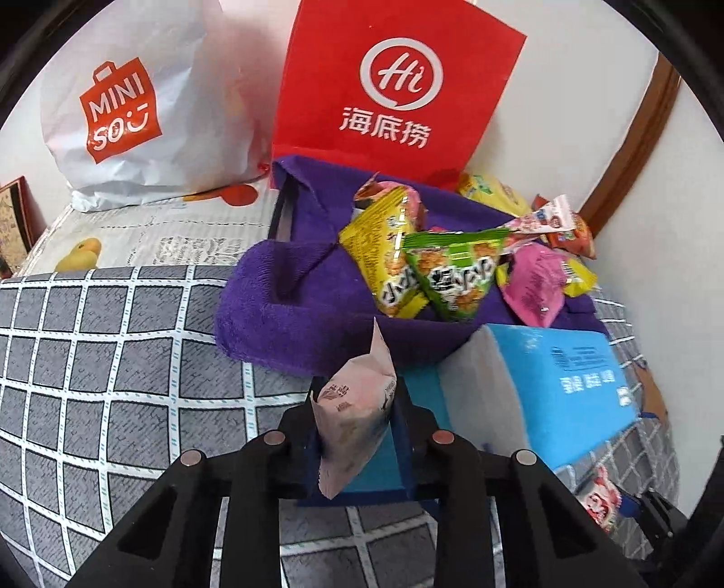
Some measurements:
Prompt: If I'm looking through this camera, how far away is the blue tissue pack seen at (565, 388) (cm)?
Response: 11.5 cm or so.

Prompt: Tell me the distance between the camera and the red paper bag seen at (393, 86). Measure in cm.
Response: Looks like 20.6 cm.

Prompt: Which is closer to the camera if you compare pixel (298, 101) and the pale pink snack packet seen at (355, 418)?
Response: The pale pink snack packet seen at (355, 418) is closer.

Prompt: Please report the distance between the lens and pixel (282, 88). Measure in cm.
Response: The depth is 19.4 cm.

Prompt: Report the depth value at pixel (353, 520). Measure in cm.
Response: Approximately 10.7 cm.

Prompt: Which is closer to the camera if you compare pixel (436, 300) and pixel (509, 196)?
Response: Pixel (436, 300) is in front.

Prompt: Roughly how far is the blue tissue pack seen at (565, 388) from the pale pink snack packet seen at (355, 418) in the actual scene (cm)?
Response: 11.6 cm

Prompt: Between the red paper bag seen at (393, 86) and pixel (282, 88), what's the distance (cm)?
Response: About 10.9 cm, straight-line.

